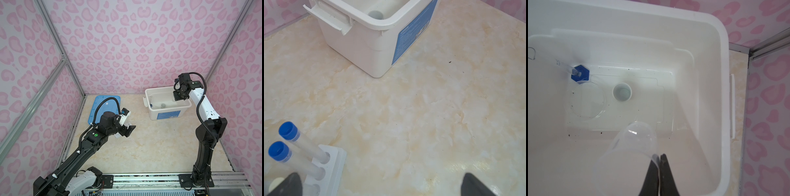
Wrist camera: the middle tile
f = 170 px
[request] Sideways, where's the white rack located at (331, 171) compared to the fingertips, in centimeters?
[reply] I'd say 7 centimeters to the left.
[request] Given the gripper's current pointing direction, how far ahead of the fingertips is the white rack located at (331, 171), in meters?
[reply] Estimated 0.12 meters.
